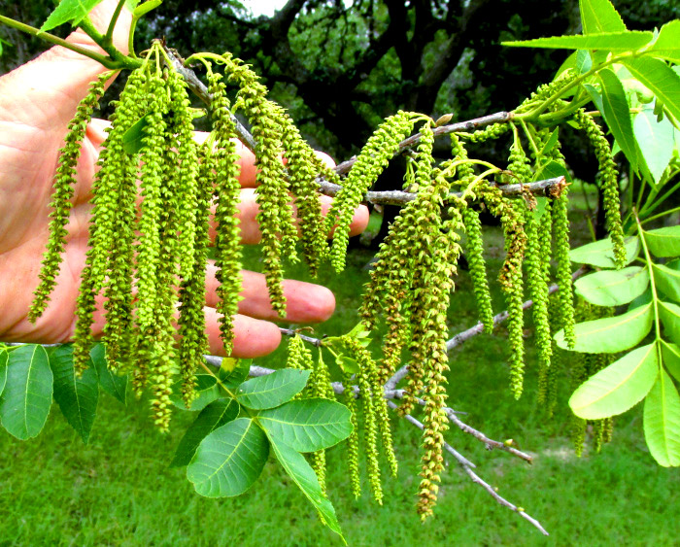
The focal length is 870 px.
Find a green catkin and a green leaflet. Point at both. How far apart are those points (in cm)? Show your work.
Green catkin: pixel (151, 233), depth ≈ 35.1 cm
Green leaflet: pixel (591, 42), depth ≈ 36.0 cm
Gap in the image plane ≈ 19.8 cm
Depth gap = 36.0 − 35.1 = 0.9 cm
Distance = √(gap in the image plane² + depth gap²) = √(19.8² + 0.9²) = 19.8 cm
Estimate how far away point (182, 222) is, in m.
0.362
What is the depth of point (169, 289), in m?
0.368
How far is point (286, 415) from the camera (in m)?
0.456
